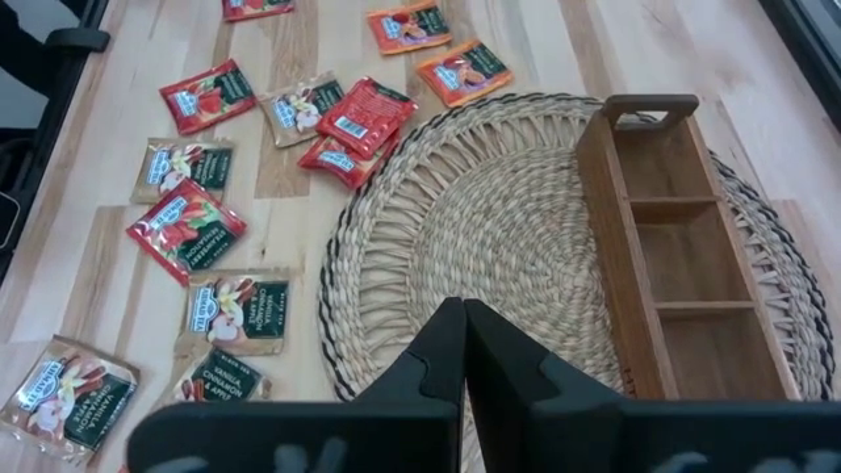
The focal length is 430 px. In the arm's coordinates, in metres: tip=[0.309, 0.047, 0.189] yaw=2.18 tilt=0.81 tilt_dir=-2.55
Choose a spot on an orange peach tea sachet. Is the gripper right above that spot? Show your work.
Orange peach tea sachet: pixel (465, 72)
Going straight down, the gripper lands at: (432, 397)
Offset right in the picture ≈ 0.036 m
Offset up in the picture ≈ 0.301 m
Picture right, in the arm's axes = (cos(yaw), sin(yaw)) = (cos(2.18), sin(2.18)) = (-0.572, 0.820)
Picture up, in the arm's axes = (-sin(yaw), cos(yaw)) = (-0.820, -0.572)
Move = offset right * picture right + offset up * picture up = 0.036 * (-0.572, 0.820) + 0.301 * (-0.820, -0.572) = (-0.267, -0.143) m
Goal = tip + move = (0.309, 0.047) + (-0.267, -0.143) = (0.042, -0.096) m
Length of the move = sqrt((-0.267)^2 + (-0.143)^2) = 0.303 m
Lined up (within 0.02 m)? 0.303 >= 0.02, so no
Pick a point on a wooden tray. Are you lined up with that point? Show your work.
Wooden tray: pixel (699, 350)
Going straight down, the gripper lands at: (432, 397)
Offset right in the picture ≈ 0.188 m
Offset up in the picture ≈ 0.030 m
Picture right, in the arm's axes = (cos(yaw), sin(yaw)) = (cos(2.18), sin(2.18)) = (-0.572, 0.820)
Picture up, in the arm's axes = (-sin(yaw), cos(yaw)) = (-0.820, -0.572)
Move = offset right * picture right + offset up * picture up = 0.188 * (-0.572, 0.820) + 0.030 * (-0.820, -0.572) = (-0.132, 0.137) m
Goal = tip + move = (0.309, 0.047) + (-0.132, 0.137) = (0.177, 0.184) m
Length of the move = sqrt((-0.132)^2 + 0.137^2) = 0.190 m
Lined up (within 0.02 m)? 0.190 >= 0.02, so no
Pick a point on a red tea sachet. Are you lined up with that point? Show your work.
Red tea sachet: pixel (212, 96)
Going straight down, the gripper lands at: (432, 397)
Offset right in the picture ≈ -0.205 m
Offset up in the picture ≈ 0.265 m
Picture right, in the arm's axes = (cos(yaw), sin(yaw)) = (cos(2.18), sin(2.18)) = (-0.572, 0.820)
Picture up, in the arm's axes = (-sin(yaw), cos(yaw)) = (-0.820, -0.572)
Move = offset right * picture right + offset up * picture up = -0.205 * (-0.572, 0.820) + 0.265 * (-0.820, -0.572) = (-0.100, -0.320) m
Goal = tip + move = (0.309, 0.047) + (-0.100, -0.320) = (0.209, -0.273) m
Length of the move = sqrt((-0.100)^2 + (-0.320)^2) = 0.335 m
Lined up (within 0.02 m)? 0.335 >= 0.02, so no
